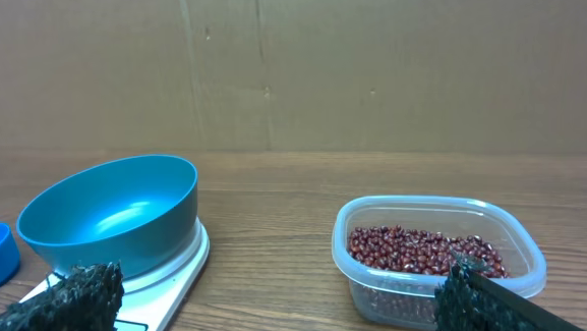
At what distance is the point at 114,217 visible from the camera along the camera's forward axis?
38.8cm

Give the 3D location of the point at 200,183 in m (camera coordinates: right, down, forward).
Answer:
(-0.155, 0.031, 0.550)

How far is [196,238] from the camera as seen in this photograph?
0.359 m

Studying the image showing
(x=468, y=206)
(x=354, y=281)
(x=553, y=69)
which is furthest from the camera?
(x=553, y=69)

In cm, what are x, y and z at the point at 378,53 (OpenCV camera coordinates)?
(14.1, -18.6, 54.8)

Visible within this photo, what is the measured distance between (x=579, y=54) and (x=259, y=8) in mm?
496

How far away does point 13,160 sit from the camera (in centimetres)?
71.0

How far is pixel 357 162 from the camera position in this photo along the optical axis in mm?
584

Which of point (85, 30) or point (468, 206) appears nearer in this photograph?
point (468, 206)

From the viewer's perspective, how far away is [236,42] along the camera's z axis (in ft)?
1.907

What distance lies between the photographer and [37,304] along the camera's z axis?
0.067m

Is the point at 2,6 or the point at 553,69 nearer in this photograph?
the point at 553,69

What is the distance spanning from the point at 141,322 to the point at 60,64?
24.43 inches

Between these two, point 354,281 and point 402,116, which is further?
point 402,116

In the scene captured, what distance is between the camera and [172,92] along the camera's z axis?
2.109 ft

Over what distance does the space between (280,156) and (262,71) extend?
0.159 metres

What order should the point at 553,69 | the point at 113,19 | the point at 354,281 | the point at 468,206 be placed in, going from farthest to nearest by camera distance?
the point at 113,19, the point at 553,69, the point at 468,206, the point at 354,281

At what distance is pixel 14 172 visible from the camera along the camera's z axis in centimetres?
64.5

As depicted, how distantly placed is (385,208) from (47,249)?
30.2cm

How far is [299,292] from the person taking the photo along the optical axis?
32.9 cm

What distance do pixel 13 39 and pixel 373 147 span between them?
762mm

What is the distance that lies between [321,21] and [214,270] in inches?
16.47

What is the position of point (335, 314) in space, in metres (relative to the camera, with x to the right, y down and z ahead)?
(0.038, 0.135, 0.303)
